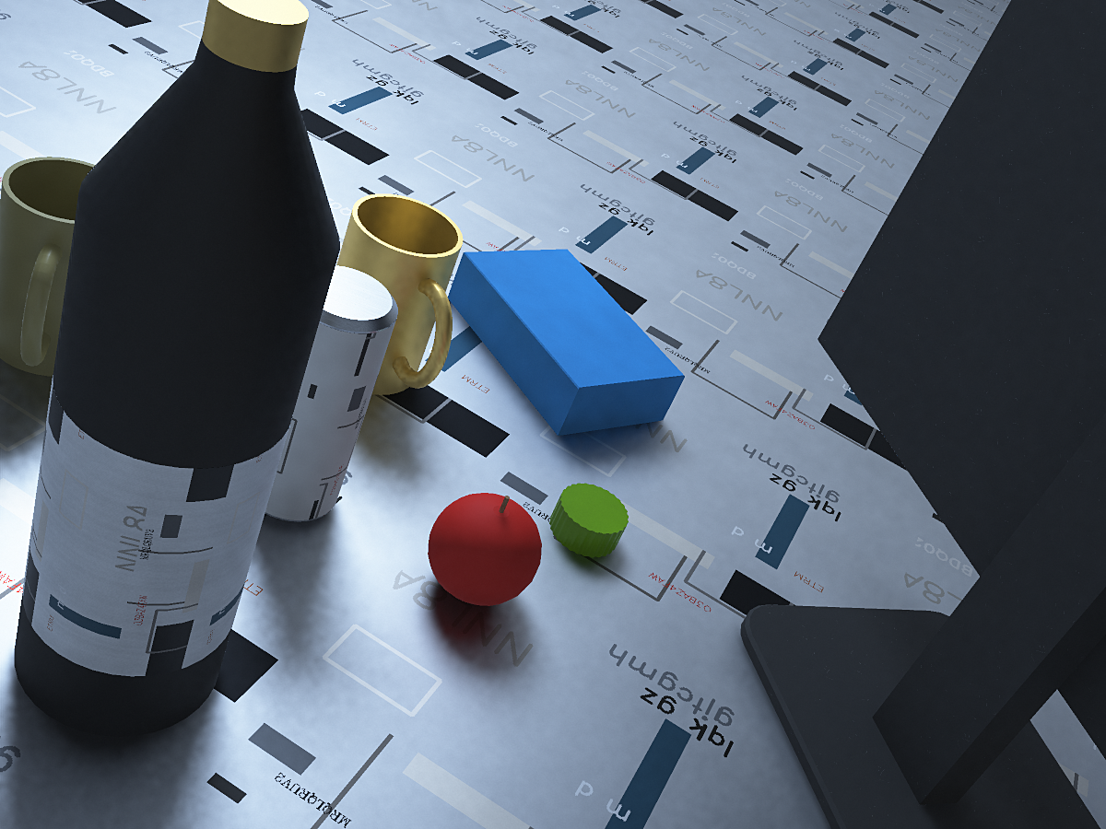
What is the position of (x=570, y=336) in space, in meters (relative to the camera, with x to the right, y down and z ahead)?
(0.012, -0.052, 0.826)

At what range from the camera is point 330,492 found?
25.86 inches

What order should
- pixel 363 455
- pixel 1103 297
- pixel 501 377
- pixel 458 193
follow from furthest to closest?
pixel 458 193 → pixel 501 377 → pixel 363 455 → pixel 1103 297

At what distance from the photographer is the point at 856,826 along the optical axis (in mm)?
617

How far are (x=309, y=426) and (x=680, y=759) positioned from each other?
24.9 centimetres

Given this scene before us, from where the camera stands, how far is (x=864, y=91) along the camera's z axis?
1641mm

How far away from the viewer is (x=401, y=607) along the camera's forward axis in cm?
64.1

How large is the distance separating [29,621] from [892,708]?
43.3 cm

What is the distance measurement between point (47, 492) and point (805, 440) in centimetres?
57.4

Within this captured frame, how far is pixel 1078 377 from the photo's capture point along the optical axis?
1.999 feet

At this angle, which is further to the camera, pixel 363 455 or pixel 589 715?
pixel 363 455

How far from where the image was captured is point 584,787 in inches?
23.28

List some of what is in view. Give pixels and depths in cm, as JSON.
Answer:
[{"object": "bottle", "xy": [175, 381], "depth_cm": 41.7}, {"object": "box", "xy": [564, 340], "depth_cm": 82.0}]

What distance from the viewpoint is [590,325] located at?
84.6cm

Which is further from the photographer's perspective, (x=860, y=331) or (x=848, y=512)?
(x=848, y=512)

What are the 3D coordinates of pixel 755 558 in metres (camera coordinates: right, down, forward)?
(0.126, 0.090, 0.775)

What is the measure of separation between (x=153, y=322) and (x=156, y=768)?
0.217 m

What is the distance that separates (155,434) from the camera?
1.412 ft
